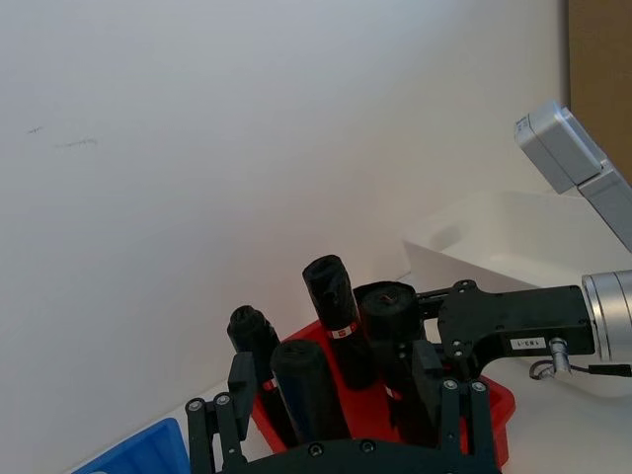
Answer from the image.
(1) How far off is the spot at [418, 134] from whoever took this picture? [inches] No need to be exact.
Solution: 25 in
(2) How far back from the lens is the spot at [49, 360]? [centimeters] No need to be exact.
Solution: 43 cm
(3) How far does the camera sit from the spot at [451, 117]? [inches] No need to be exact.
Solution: 26 in
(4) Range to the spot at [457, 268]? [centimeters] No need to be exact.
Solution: 44 cm
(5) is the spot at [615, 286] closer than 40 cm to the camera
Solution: Yes
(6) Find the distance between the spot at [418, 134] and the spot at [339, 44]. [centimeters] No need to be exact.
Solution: 19 cm
